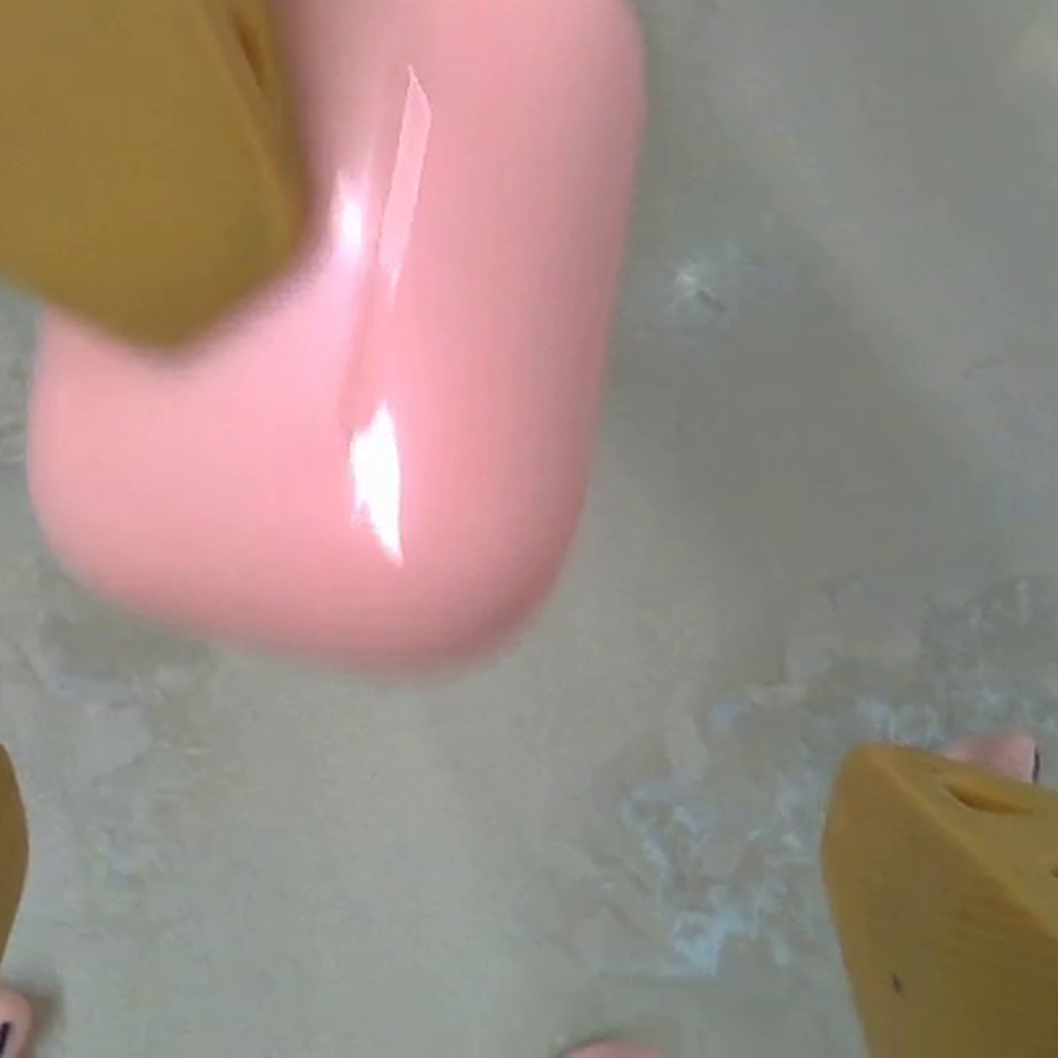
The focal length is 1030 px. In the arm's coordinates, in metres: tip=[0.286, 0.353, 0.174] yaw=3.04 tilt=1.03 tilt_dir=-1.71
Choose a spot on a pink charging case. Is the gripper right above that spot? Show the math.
Pink charging case: pixel (346, 481)
Where the gripper would land: (424, 795)
Gap right in the image ~ -0.007 m
Gap up in the image ~ 0.012 m
Image right, in the arm's axes = (cos(yaw), sin(yaw)) = (cos(3.04), sin(3.04)) = (-0.995, 0.101)
Image up, in the arm's axes = (-sin(yaw), cos(yaw)) = (-0.101, -0.995)
Move = gap right * image right + gap up * image up = -0.007 * (-0.995, 0.101) + 0.012 * (-0.101, -0.995) = (0.006, -0.013) m
New position = tip + move = (0.286, 0.353) + (0.006, -0.013) = (0.292, 0.340) m
Length of the move = sqrt(0.006**2 + (-0.013)**2) = 0.014 m
Lined up (within 0.02 m)? 0.014 < 0.02, so yes
